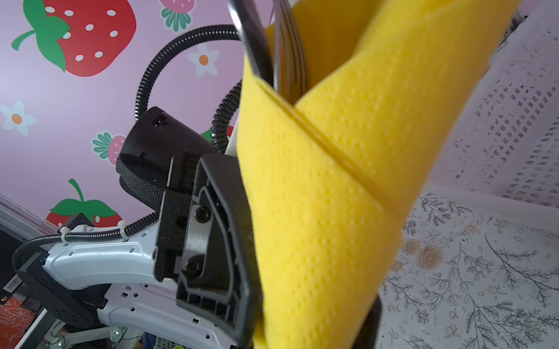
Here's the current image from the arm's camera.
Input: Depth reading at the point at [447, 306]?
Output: About 14.3 inches.
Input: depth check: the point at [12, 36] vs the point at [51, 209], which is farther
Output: The point at [51, 209] is farther.
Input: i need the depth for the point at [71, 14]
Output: I'd say 21.4 inches.
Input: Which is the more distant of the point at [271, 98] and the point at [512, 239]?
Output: I think the point at [512, 239].
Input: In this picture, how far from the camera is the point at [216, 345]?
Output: Looks like 14.8 inches.
